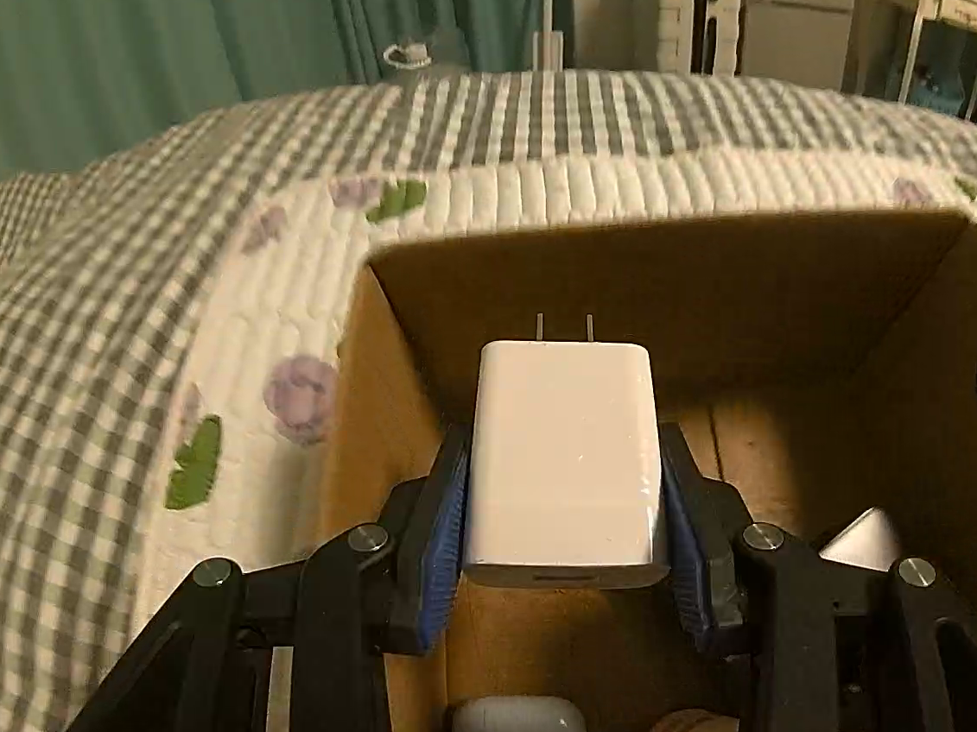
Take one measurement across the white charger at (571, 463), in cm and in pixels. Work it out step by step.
Actual size: about 3.5 cm
Endpoints: (471, 463), (660, 463)
Size in pixels = 660 - 471 = 189 px
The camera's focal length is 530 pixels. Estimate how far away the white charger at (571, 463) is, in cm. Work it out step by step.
Distance = focal length * actual size / size in pixels = 530 * 3.5 / 189 = 9.8 cm
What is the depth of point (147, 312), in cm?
21.5
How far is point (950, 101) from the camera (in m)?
1.478
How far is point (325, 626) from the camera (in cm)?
5.4
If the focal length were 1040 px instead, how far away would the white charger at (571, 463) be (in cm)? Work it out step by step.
Distance = focal length * actual size / size in pixels = 1040 * 3.5 / 189 = 19.3 cm
